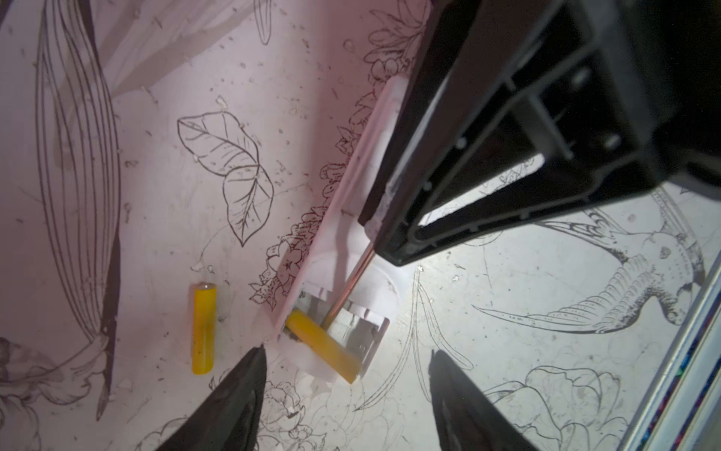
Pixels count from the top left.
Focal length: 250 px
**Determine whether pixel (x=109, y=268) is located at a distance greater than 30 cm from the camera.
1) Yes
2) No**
2)

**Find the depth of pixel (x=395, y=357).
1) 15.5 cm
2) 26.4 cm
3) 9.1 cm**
1)

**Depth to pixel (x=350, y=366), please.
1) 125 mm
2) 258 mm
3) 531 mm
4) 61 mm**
1)

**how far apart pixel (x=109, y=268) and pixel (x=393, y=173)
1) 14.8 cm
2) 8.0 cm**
1)

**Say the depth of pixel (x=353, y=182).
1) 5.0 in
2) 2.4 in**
1)

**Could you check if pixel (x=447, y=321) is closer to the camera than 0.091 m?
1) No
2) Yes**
1)

